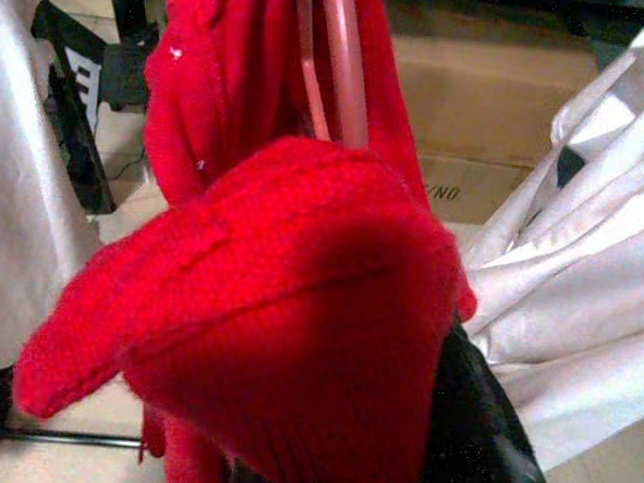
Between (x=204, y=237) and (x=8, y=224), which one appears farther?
(x=8, y=224)

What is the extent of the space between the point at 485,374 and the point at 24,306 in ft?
1.616

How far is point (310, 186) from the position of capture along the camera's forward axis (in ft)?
0.178

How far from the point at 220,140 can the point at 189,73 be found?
16mm

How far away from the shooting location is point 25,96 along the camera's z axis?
1.185 feet

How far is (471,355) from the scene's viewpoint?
6.7 centimetres

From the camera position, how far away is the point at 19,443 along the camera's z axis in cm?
67.6

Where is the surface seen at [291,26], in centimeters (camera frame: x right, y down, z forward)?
(-0.7, -5.1, 10.5)

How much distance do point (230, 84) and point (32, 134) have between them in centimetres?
36.5

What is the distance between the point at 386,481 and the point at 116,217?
3.238ft

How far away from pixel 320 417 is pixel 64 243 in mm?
470

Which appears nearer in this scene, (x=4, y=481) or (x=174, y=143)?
(x=174, y=143)

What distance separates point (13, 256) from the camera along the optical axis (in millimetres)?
414

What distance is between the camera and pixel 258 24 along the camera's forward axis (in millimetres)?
102

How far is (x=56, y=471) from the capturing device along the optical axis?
2.164ft

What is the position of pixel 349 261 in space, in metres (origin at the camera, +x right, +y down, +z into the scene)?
(0.003, 0.002, 0.055)

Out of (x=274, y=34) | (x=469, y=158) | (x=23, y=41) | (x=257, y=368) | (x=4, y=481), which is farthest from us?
(x=469, y=158)

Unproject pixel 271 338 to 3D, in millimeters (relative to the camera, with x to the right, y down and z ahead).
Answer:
(-6, 11, 52)

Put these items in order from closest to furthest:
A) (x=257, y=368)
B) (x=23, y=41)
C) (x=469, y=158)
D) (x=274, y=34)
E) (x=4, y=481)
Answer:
(x=257, y=368) < (x=274, y=34) < (x=23, y=41) < (x=4, y=481) < (x=469, y=158)

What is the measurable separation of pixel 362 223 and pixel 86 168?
0.923 metres

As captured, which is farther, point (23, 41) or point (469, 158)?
point (469, 158)

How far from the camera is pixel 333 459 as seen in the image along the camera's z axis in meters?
0.055

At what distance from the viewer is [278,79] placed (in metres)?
0.110
